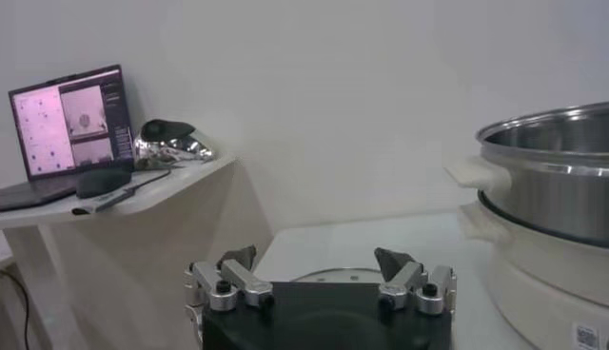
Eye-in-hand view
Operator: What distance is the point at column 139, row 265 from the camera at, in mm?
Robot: 894
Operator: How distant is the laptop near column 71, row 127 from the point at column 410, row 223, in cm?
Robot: 86.3
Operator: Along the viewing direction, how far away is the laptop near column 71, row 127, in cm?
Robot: 79.3
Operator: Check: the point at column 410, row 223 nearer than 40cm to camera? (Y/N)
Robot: N.
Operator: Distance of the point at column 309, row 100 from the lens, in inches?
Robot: 27.8
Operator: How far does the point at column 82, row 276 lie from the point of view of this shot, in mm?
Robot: 939
